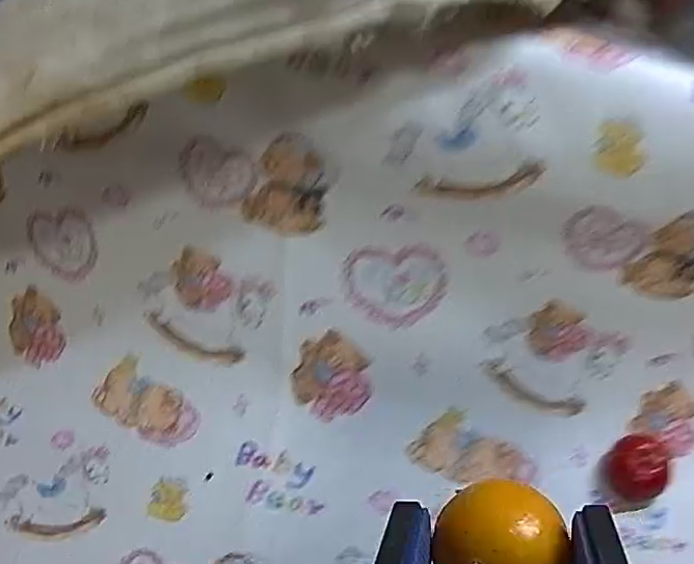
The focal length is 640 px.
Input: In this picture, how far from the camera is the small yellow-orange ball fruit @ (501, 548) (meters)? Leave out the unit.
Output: 0.108
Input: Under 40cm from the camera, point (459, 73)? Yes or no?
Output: yes
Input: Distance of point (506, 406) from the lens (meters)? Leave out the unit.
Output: 0.233
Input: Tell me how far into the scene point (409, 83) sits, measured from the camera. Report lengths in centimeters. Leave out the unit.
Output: 18.4
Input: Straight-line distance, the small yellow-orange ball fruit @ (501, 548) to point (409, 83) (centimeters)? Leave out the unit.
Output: 13.3
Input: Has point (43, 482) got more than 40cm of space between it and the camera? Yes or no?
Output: no
